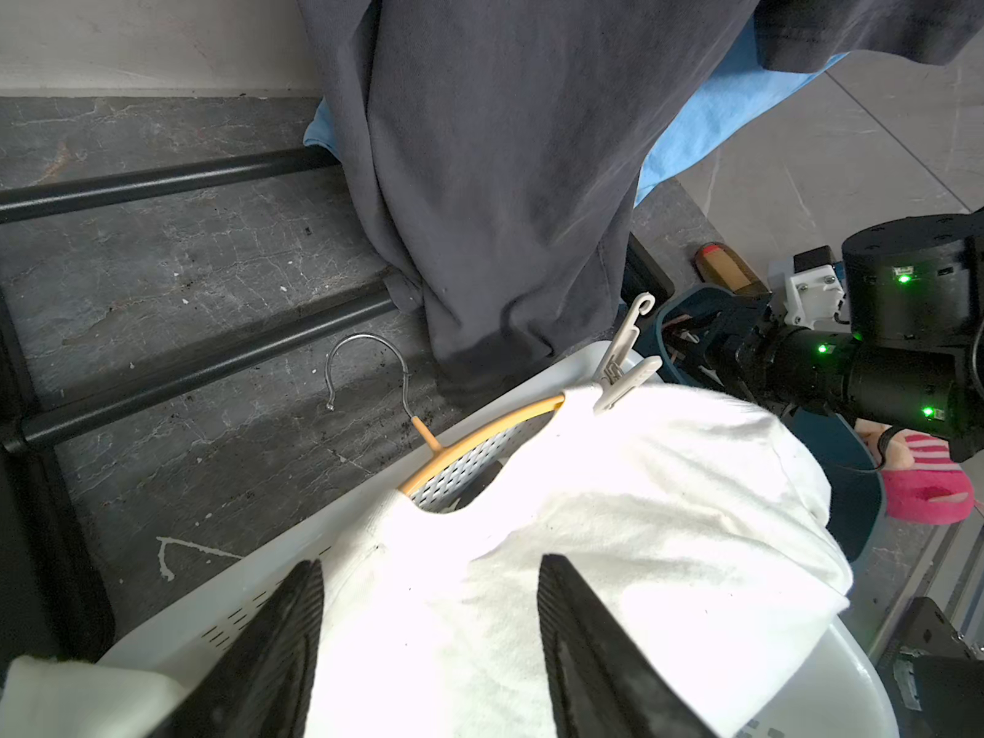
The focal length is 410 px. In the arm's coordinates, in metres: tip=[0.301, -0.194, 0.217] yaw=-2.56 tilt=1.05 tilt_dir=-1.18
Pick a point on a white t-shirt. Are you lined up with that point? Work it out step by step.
White t-shirt: at (640, 511)
Going straight down, the gripper lands at: (365, 602)
Gap right in the picture ≈ 0.160 m
Gap up in the picture ≈ 0.045 m
Picture right, in the arm's axes = (cos(yaw), sin(yaw)) = (cos(-2.56), sin(-2.56)) = (-0.836, -0.549)
Picture up, in the arm's axes = (-sin(yaw), cos(yaw)) = (0.549, -0.836)
Move = gap right × picture right + gap up × picture up = 0.160 × (-0.836, -0.549) + 0.045 × (0.549, -0.836) = (-0.109, -0.125) m
New position = tip + move = (0.301, -0.194) + (-0.109, -0.125) = (0.192, -0.319) m
Distance to move = √((-0.109)² + (-0.125)²) = 0.166 m
Lined up (within 0.02 m)? 0.166 ≥ 0.02, so no
